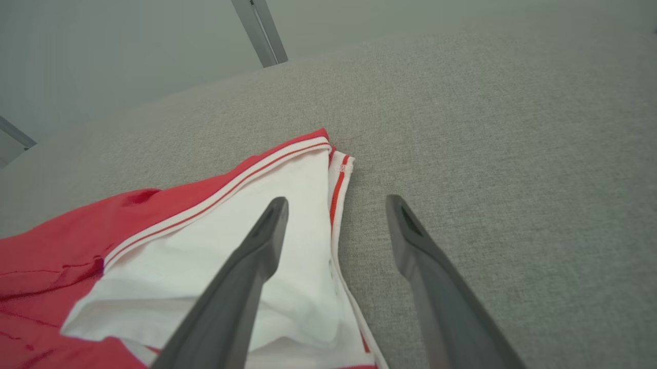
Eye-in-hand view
**Tell me if the spot at pixel <230, 290> is nearer to the camera than 150 mm. (yes/no)**
yes

**Tell me if the spot at pixel <402, 226> is nearer to the camera than 160 mm. (yes/no)**
yes

**Tell me if the spot at pixel <508, 154> is nearer to the camera than 100 mm. (yes/no)**
no

**Tell me if the spot at pixel <396, 348> is nearer to the camera than 60 mm. (yes/no)**
no

**Tell me if the spot at pixel <393, 128> is nearer to the camera than 100 mm. (yes/no)**
no

**Tell me if the spot at pixel <419, 230> is nearer to the camera than 200 mm. (yes/no)**
yes

